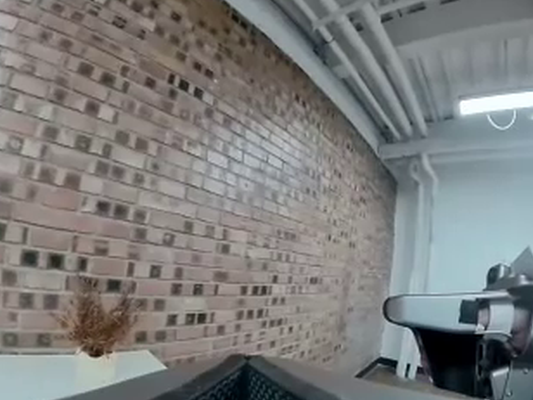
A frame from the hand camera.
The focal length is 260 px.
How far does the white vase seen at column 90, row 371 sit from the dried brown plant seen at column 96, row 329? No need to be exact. 121 millimeters
